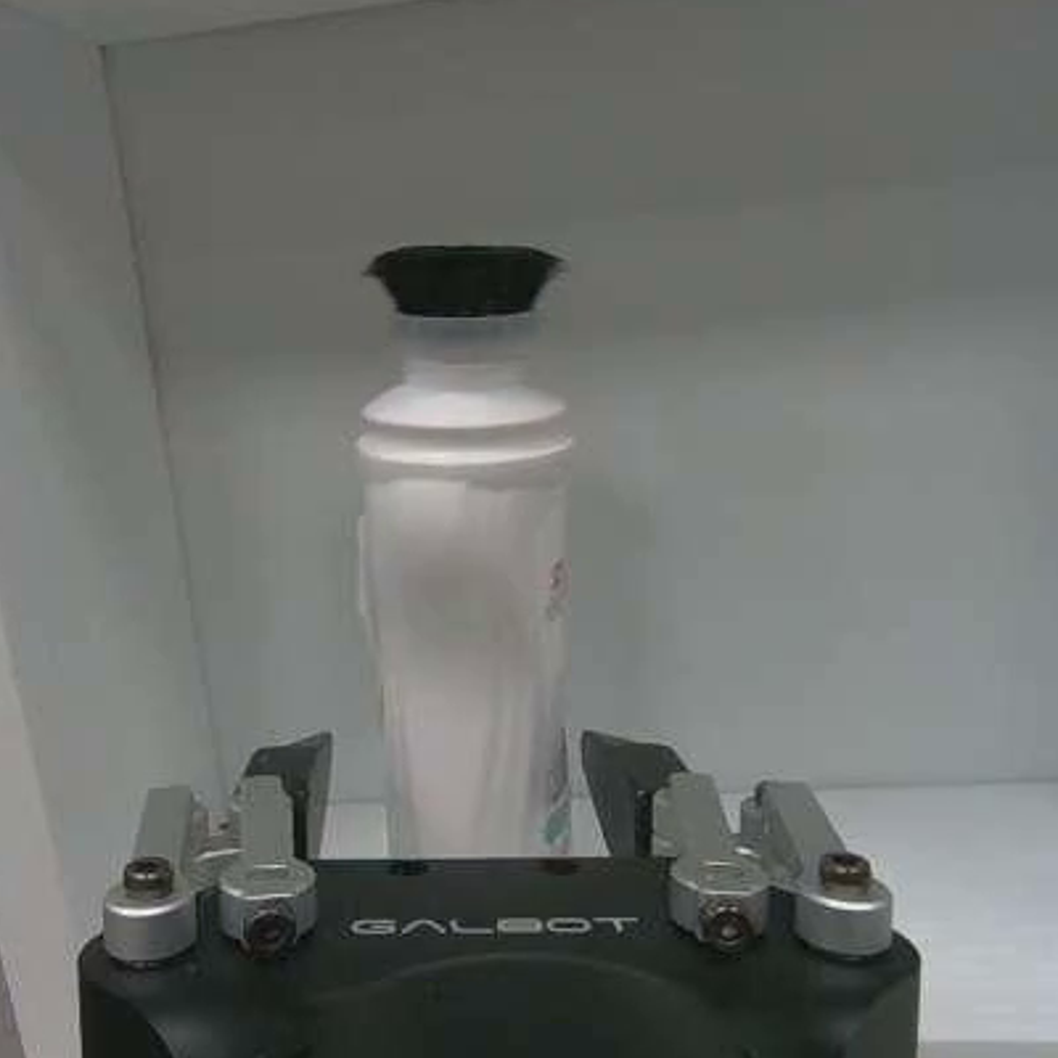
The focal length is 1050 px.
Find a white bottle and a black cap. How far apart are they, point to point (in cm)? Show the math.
White bottle: at (464, 448), depth ~ 17.2 cm
Black cap: at (429, 279), depth ~ 17.0 cm
Gap across the image ~ 2.8 cm
Depth gap = 17.2 - 17.0 = 0.2 cm
Distance = sqrt(gap across the image**2 + depth gap**2) = sqrt(2.8**2 + 0.2**2) = 2.8 cm
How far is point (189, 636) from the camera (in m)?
0.28
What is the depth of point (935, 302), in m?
0.24
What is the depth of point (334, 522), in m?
0.27
